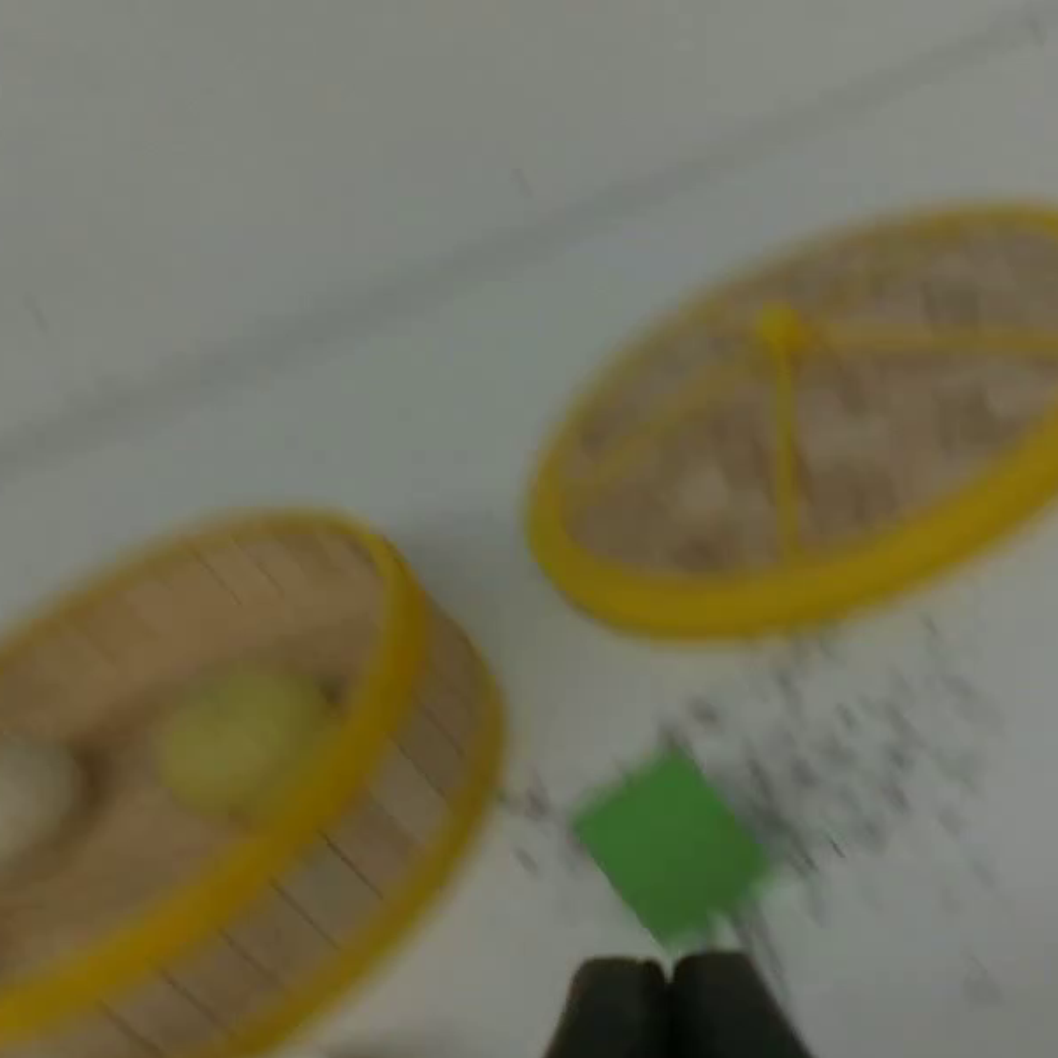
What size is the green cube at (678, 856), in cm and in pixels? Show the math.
Actual size ~ 4.2 cm
Edges: (621, 782), (723, 915)
Size in pixels = sqrt((723 - 621)**2 + (915 - 782)**2) = 168 px
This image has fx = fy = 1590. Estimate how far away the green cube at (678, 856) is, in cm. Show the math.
Distance = focal length * actual size / size in pixels = 1590 * 4.2 / 168 = 39.8 cm
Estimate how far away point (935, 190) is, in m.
0.562
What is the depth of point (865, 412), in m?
0.472
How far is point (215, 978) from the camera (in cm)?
38.9
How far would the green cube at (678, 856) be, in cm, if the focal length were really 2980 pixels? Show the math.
Distance = focal length * actual size / size in pixels = 2980 * 4.2 / 168 = 74.5 cm
